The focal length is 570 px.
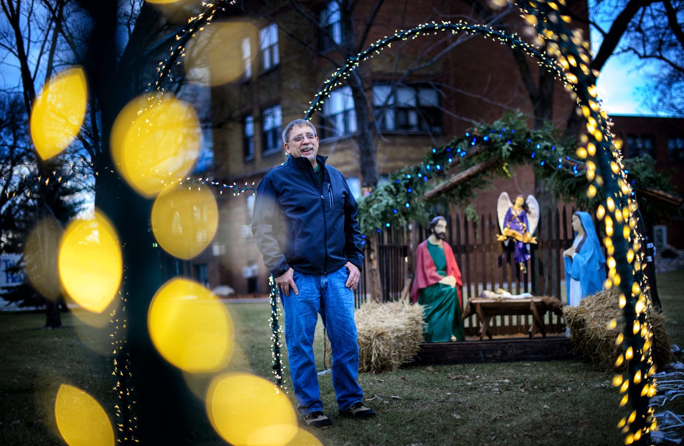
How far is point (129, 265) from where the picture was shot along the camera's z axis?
282cm

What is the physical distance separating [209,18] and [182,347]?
5624 millimetres

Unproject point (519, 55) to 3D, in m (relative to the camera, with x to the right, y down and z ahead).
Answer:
(5.06, -4.75, 16.19)

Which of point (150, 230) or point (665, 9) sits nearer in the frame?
point (150, 230)

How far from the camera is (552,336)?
7832 millimetres

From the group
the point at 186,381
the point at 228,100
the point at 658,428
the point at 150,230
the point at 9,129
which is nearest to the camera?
the point at 150,230

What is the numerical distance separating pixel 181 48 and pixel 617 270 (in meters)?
3.74

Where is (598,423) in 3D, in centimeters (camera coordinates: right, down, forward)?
(188, 147, 416)

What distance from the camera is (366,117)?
1338 centimetres

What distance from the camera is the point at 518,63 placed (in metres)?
16.2

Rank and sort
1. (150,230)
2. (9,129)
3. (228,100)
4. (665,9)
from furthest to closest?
(228,100), (665,9), (9,129), (150,230)

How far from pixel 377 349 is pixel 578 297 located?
10.1 feet

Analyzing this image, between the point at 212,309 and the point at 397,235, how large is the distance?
10.0 meters

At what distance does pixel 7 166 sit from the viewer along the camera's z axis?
10.0 m

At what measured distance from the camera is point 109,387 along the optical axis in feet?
20.4

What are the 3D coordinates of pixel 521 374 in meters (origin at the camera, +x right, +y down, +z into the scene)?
(1.96, 1.65, 6.21)

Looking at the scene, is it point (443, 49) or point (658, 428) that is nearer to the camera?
point (658, 428)

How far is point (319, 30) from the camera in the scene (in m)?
20.5

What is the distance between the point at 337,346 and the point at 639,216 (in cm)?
363

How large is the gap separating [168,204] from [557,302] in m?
10.4

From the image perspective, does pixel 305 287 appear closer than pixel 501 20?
Yes

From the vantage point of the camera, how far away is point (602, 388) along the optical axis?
5340mm

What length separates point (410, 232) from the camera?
30.7 feet
